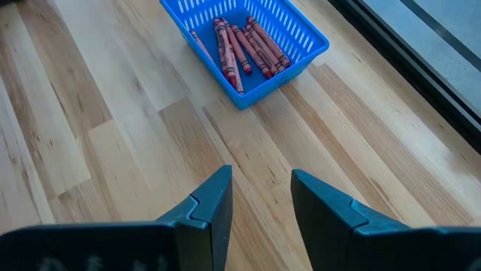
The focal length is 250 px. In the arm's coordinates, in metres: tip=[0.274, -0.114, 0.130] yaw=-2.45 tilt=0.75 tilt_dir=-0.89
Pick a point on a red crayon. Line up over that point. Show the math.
Red crayon: at (271, 44)
Going straight down, the gripper lands at: (255, 209)
Gap right in the image: about 0.023 m
Gap up in the image: about 0.190 m
Image right, in the arm's axes = (cos(yaw), sin(yaw)) = (cos(-2.45), sin(-2.45)) = (-0.770, -0.638)
Image up, in the arm's axes = (-sin(yaw), cos(yaw)) = (0.638, -0.770)
Move = gap right * image right + gap up * image up = 0.023 * (-0.770, -0.638) + 0.190 * (0.638, -0.770) = (0.104, -0.161) m
Goal = tip + move = (0.274, -0.114) + (0.104, -0.161) = (0.378, -0.275) m
Distance to move = sqrt(0.104^2 + (-0.161)^2) = 0.192 m
Lined up to begin with (within 0.02 m)? 0.192 >= 0.02, so no
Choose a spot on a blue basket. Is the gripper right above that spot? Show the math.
Blue basket: at (299, 38)
Going straight down, the gripper lands at: (255, 209)
Gap right in the image: about 0.050 m
Gap up in the image: about 0.178 m
Image right, in the arm's axes = (cos(yaw), sin(yaw)) = (cos(-2.45), sin(-2.45)) = (-0.770, -0.638)
Image up, in the arm's axes = (-sin(yaw), cos(yaw)) = (0.638, -0.770)
Move = gap right * image right + gap up * image up = 0.050 * (-0.770, -0.638) + 0.178 * (0.638, -0.770) = (0.075, -0.169) m
Goal = tip + move = (0.274, -0.114) + (0.075, -0.169) = (0.349, -0.283) m
Distance to move = sqrt(0.075^2 + (-0.169)^2) = 0.185 m
Lined up (within 0.02 m)? 0.185 >= 0.02, so no
